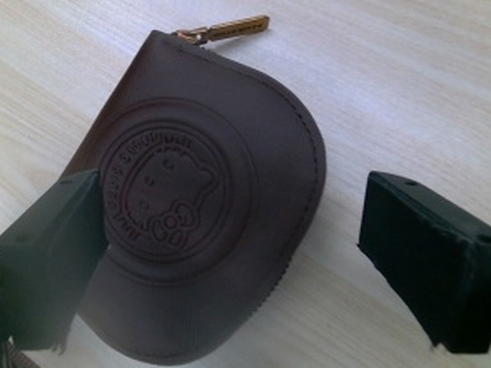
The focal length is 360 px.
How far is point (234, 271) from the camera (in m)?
0.120
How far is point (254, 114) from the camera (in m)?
0.120
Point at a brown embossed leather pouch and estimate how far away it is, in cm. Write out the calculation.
Location: (204, 143)
Endpoints: (103, 339), (263, 74)
Size in the image = sqrt((263 - 103)^2 + (339 - 74)^2) = 310 px
True size ≈ 10.8 cm
Distance from the camera = focal length * true size / size in the image = 360 * 10.8 / 310 = 12.5 cm
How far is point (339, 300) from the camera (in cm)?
13.8
